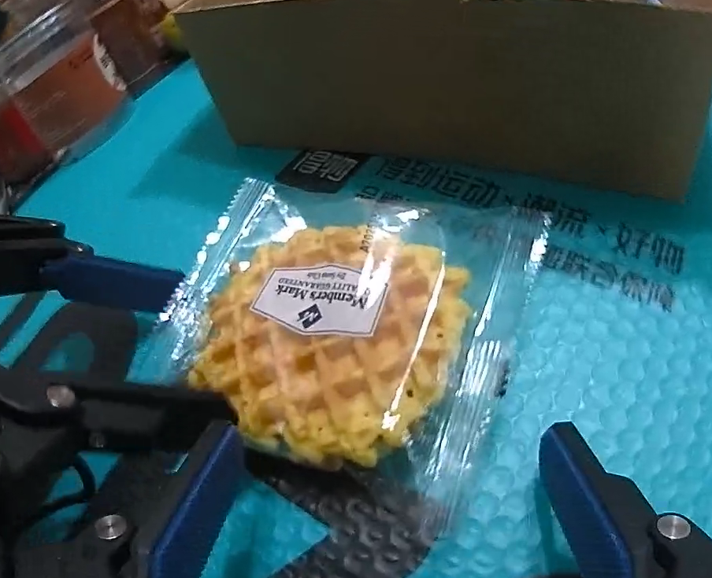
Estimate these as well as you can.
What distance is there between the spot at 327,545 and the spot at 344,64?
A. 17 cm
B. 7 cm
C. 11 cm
A.
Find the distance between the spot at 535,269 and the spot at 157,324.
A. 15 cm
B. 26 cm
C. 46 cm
A.
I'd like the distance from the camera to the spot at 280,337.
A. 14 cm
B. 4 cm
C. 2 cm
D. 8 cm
A.
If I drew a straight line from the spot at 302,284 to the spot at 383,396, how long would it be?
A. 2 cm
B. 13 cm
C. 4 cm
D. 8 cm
C.
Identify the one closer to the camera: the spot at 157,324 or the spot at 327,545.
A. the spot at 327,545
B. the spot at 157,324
A.
